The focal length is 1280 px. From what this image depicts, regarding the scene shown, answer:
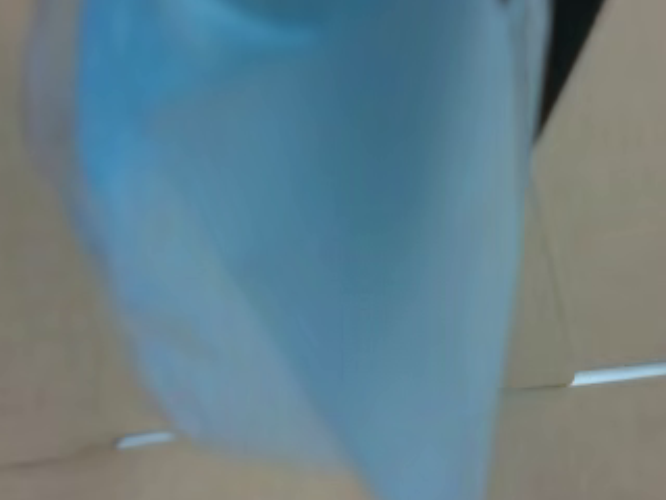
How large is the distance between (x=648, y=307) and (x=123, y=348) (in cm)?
9.7

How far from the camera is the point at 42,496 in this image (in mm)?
213

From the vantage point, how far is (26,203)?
0.232m

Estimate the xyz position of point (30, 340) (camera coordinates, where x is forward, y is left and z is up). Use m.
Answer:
(0.224, 0.052, -0.016)

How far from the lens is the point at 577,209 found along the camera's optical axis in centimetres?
24.8

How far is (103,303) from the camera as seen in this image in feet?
0.746

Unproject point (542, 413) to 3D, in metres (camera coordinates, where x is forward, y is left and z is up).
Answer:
(0.231, -0.037, -0.029)

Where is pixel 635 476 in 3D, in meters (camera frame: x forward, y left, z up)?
(0.229, -0.054, -0.040)

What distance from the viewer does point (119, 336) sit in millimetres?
225

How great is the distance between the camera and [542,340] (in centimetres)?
23.6

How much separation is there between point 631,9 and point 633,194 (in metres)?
0.042

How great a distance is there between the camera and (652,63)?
10.34 inches

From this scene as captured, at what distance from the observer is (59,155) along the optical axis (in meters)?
0.236

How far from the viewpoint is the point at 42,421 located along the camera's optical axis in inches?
8.58
